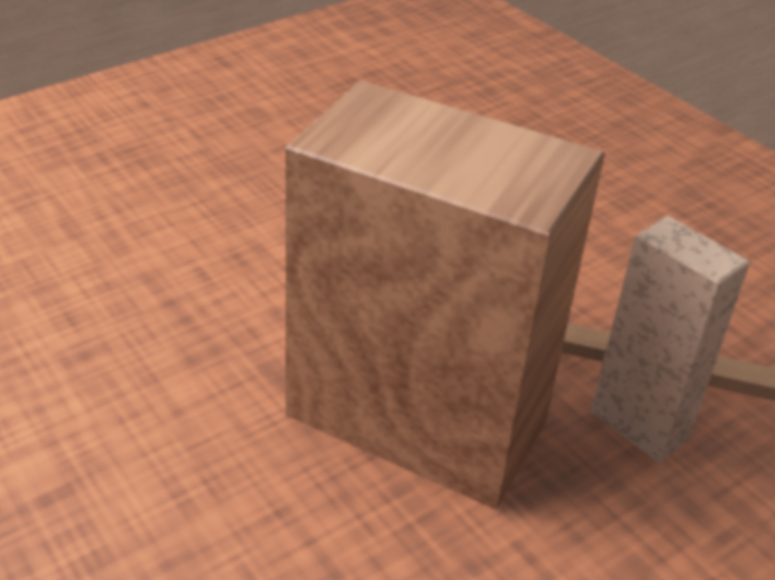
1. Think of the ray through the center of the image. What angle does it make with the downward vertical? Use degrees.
50
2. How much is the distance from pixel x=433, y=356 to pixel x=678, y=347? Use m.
0.080
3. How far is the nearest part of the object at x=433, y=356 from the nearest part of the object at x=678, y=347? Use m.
0.017
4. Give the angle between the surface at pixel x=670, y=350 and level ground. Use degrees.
90
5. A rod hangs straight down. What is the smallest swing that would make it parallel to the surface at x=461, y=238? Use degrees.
0
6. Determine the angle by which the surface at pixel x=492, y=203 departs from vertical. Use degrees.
88
